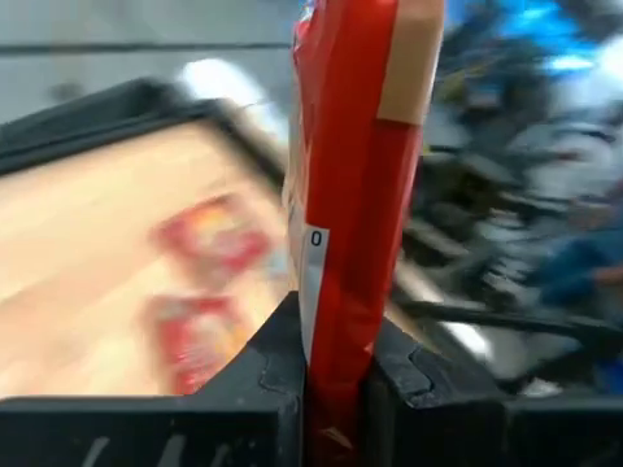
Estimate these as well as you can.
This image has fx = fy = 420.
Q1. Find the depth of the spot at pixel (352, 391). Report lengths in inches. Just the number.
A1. 2.7

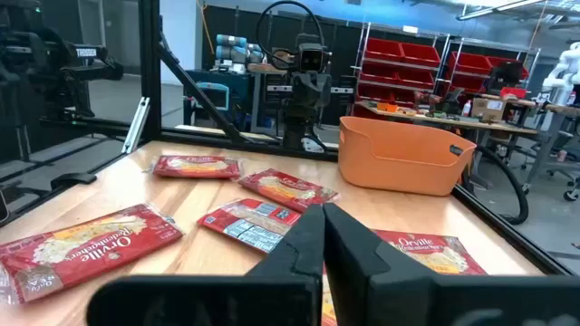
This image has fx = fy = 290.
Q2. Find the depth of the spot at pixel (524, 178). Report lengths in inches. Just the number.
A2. 129.4

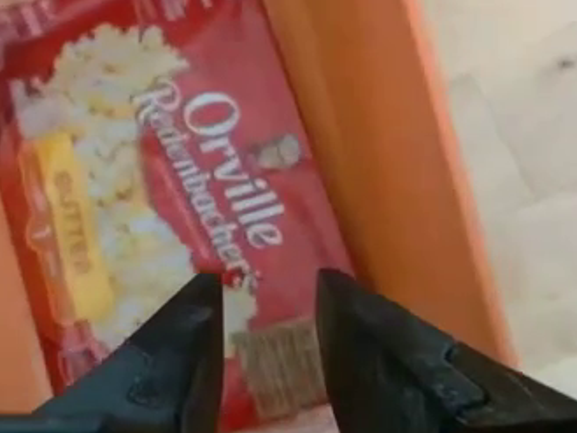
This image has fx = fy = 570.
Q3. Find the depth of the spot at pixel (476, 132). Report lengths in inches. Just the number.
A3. 7.5

